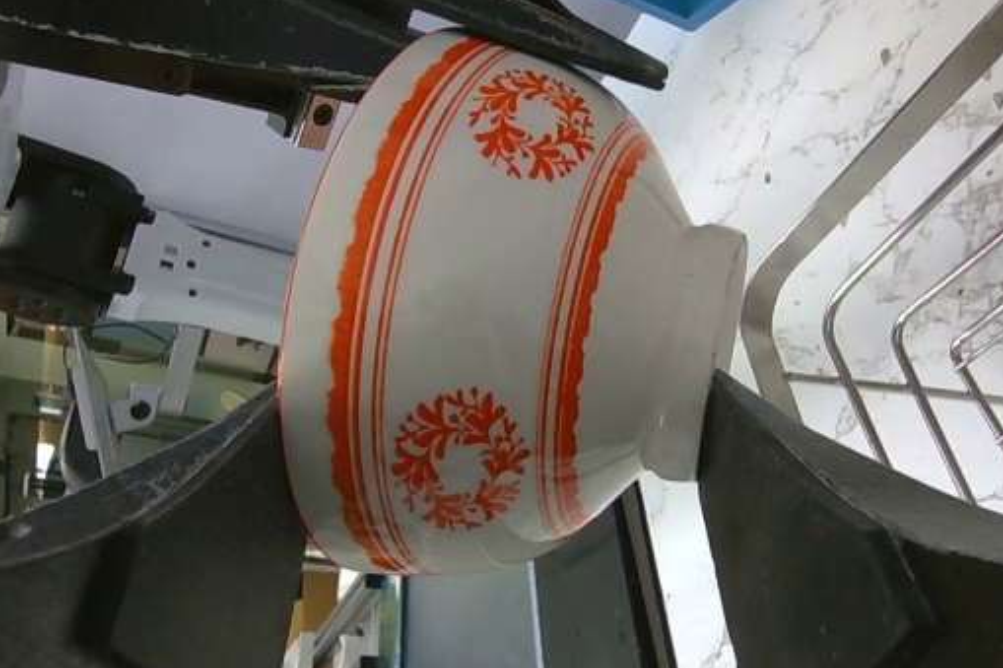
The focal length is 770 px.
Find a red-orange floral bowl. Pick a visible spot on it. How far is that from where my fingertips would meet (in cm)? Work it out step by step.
Where the fingertips would meet: at (506, 383), depth: about 14.9 cm
Red-orange floral bowl: at (513, 314), depth: about 11.5 cm
Ahead = object depth - fingertip depth = 11.5 - 14.9 = -3.4 cm
Right of the fingertips: about 0.1 cm
Down from the fingertips: about -1.5 cm
Total distance = sqrt(ahead^2 + right^2 + down^2) = sqrt((-3.4)^2 + 0.1^2 + (-1.5)^2) = 3.7 cm
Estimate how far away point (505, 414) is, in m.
0.12
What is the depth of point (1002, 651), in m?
0.06
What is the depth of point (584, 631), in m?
0.52
